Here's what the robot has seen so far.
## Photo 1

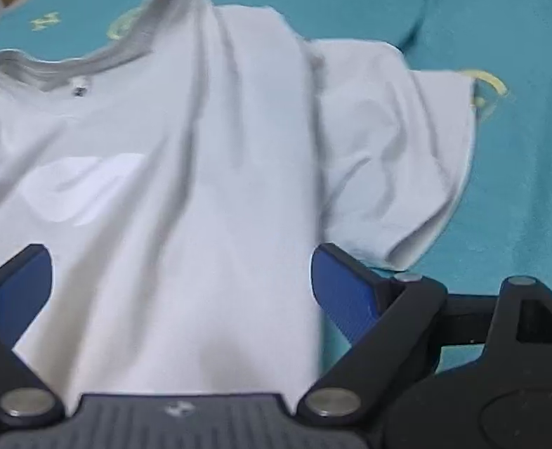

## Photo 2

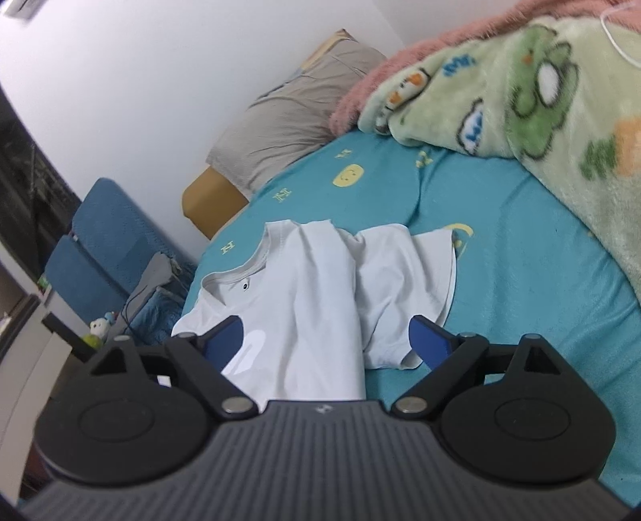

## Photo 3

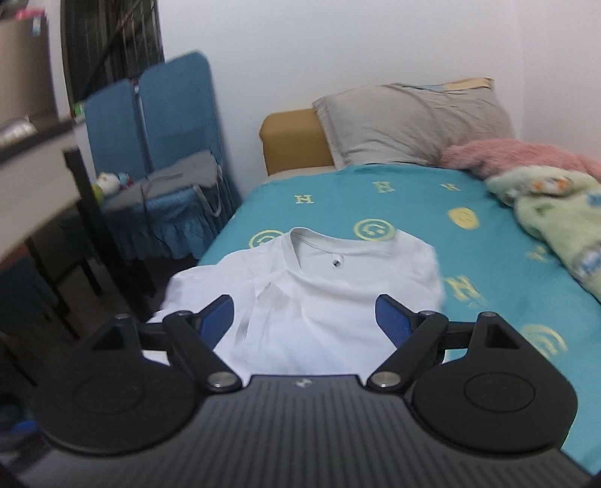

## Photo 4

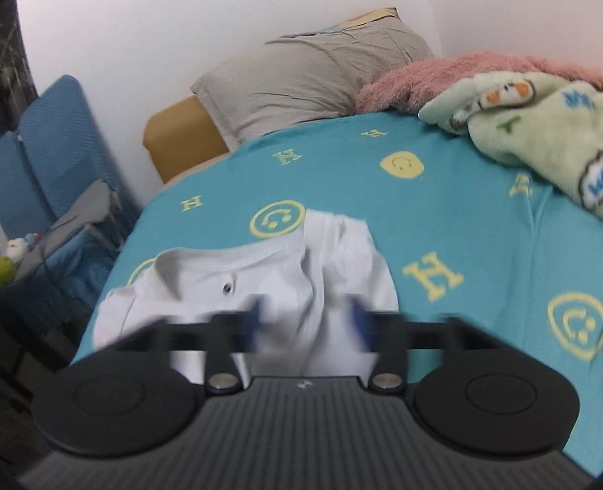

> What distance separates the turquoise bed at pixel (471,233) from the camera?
24.8 cm
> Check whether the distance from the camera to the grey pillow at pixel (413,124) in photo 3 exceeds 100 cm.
no
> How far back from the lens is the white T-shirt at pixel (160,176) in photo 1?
31.3 cm
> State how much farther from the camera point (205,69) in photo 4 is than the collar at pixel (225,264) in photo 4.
44.2 cm
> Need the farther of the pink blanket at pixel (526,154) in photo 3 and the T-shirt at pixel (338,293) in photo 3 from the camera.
the pink blanket
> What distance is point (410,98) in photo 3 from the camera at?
75.3 cm
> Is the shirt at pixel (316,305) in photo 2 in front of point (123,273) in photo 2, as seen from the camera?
yes
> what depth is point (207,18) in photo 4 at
63.5 cm
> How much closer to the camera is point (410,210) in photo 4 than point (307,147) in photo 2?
54.7 cm
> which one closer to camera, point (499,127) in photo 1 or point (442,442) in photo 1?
point (442,442) in photo 1
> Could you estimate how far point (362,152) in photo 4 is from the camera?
45.2 cm
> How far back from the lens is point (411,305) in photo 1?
9.0 cm
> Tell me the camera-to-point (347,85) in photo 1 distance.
32.4 cm
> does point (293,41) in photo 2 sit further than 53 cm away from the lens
yes
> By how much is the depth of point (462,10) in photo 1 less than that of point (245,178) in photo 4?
9.7 cm
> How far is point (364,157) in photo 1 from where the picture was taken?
28.4 cm
